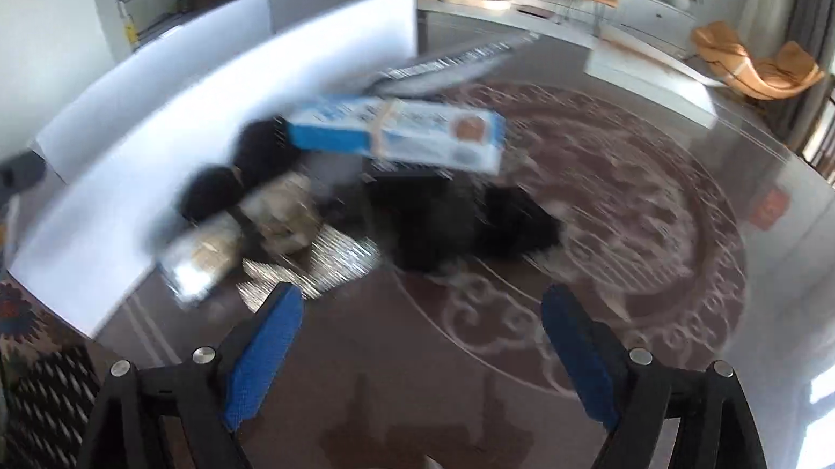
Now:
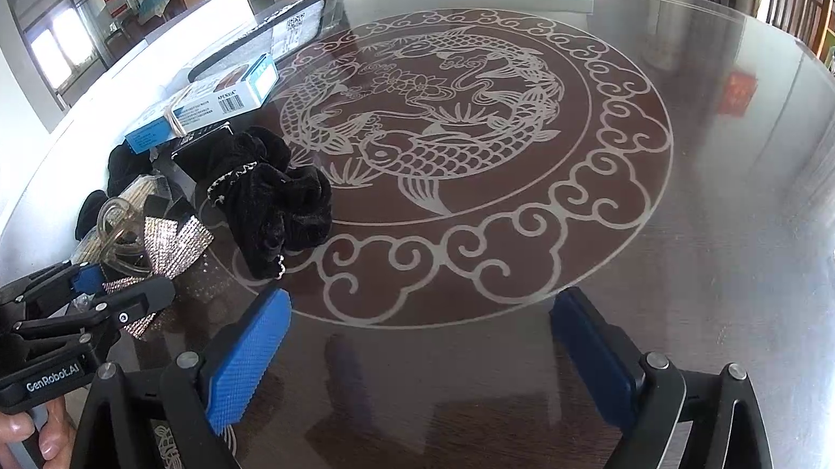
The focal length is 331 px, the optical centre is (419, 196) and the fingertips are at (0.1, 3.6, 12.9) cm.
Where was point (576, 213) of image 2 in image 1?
[695, 336]
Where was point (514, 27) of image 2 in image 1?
[659, 147]
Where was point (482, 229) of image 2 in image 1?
[648, 338]
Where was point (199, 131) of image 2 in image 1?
[406, 164]
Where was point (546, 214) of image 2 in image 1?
[681, 334]
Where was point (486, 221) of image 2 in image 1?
[651, 333]
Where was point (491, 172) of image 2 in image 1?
[656, 295]
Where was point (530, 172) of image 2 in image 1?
[675, 299]
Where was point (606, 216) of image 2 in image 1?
[709, 342]
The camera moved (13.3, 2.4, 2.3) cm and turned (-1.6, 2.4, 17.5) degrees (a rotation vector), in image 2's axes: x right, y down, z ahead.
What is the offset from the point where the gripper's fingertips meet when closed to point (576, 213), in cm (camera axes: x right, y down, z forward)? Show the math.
Same point in image 1: (695, 336)
Lens distortion: too large to triangulate
Depth: about 14.1 cm
Right of the camera: about 7.3 cm
Down from the camera: about 0.8 cm
Offset = (right, down, depth) - fingertips = (7.3, 0.8, 14.1) - (0.1, 3.6, 12.9) = (7.2, -2.8, 1.2) cm
Between the fingers? no
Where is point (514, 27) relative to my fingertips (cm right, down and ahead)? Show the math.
Same point in image 1: (659, 147)
Lens distortion: too large to triangulate
Depth: about 27.6 cm
Right of the camera: about 9.1 cm
Down from the camera: about -16.1 cm
Offset = (right, down, depth) - fingertips = (9.1, -16.1, 27.6) - (0.1, 3.6, 12.9) = (9.0, -19.7, 14.7) cm
Between the fingers? no
